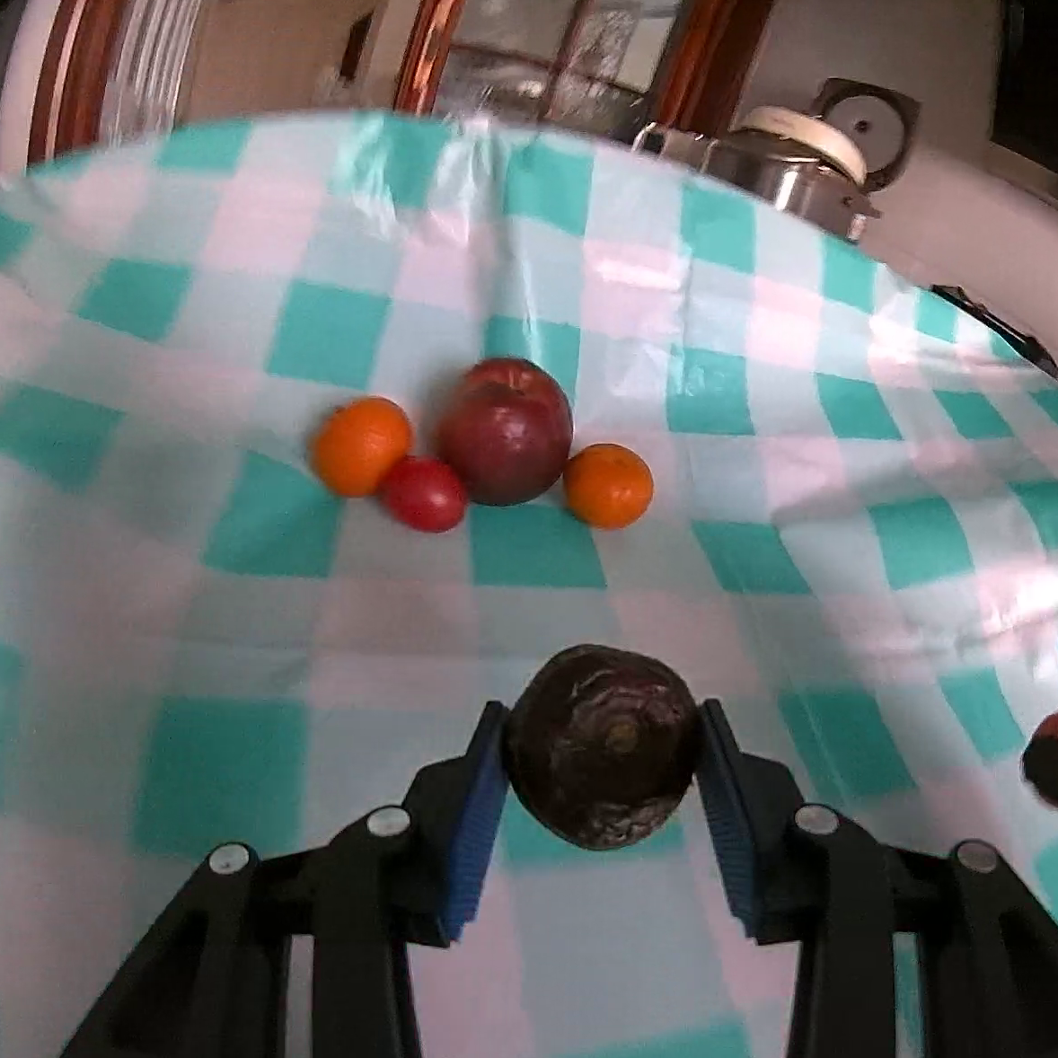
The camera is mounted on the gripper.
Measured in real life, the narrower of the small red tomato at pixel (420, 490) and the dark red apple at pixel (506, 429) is the small red tomato.
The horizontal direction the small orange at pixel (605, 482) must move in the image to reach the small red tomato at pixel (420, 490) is left.
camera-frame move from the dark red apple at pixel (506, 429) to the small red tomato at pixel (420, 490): 0.032 m to the left, 0.026 m down and 0.010 m back
